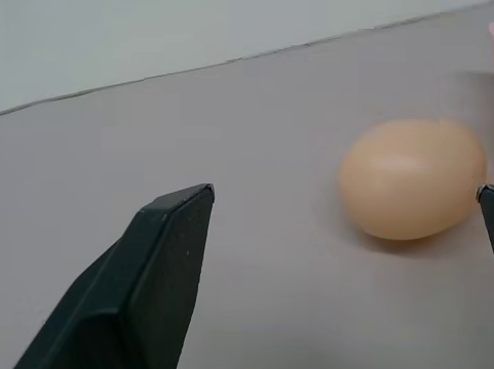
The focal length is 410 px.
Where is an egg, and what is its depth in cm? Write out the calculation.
Pixel: (410, 179)
Opposite edges: (337, 179), (485, 179)
Size in the image = 485 − 337 = 148 px
True size ≈ 4.3 cm
Depth = focal length × true size / size in the image = 410 × 4.3 / 148 = 11.9 cm
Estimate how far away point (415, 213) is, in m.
0.112
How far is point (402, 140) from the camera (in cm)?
11.6
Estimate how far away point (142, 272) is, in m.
0.063
